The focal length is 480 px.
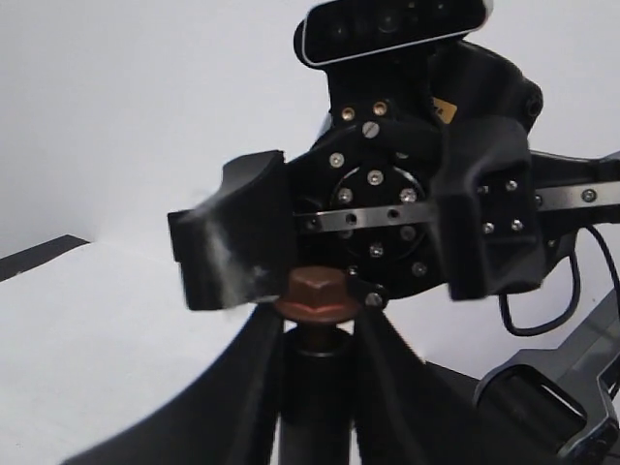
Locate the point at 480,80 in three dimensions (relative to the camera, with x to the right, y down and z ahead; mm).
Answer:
(75, -58, 213)

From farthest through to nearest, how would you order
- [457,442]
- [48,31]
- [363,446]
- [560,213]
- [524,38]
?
[48,31] → [524,38] → [560,213] → [363,446] → [457,442]

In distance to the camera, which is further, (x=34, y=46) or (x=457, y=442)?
(x=34, y=46)

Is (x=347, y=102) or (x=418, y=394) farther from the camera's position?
(x=347, y=102)

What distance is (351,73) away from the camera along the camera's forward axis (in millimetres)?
195

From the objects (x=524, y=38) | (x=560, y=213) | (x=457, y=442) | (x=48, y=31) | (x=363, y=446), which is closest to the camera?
(x=457, y=442)

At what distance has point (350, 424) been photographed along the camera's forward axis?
0.353 ft

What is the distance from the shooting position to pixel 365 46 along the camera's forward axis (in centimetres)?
19.3

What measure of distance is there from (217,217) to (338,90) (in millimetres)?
106

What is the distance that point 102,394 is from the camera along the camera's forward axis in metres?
0.512

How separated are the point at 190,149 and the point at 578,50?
21.06 inches

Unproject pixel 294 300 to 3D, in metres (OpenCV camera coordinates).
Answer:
(-0.004, 0.020, 0.109)

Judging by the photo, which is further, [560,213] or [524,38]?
[524,38]

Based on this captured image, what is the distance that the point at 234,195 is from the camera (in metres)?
0.116

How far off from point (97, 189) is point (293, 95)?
38.1 centimetres

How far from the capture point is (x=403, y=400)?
7.6 centimetres

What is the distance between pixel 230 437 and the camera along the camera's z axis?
64 millimetres

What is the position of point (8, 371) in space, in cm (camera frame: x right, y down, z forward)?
(-32.2, 17.0, 51.3)

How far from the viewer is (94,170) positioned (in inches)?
31.54

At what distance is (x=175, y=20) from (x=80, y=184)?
0.326 metres

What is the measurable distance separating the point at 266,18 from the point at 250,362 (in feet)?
2.086

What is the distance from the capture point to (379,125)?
17.6cm
